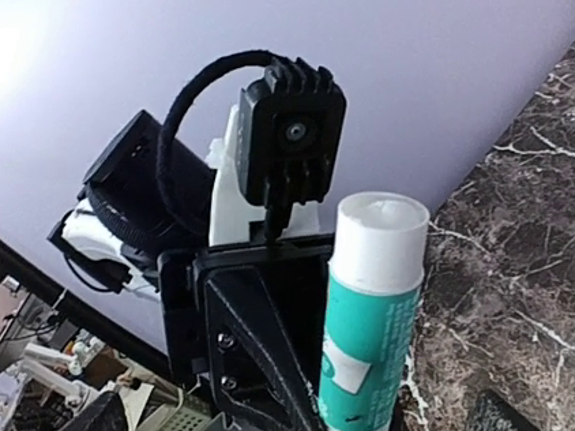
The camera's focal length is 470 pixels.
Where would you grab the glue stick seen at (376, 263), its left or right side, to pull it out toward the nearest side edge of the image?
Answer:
right
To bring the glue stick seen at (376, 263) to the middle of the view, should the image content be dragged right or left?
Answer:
left
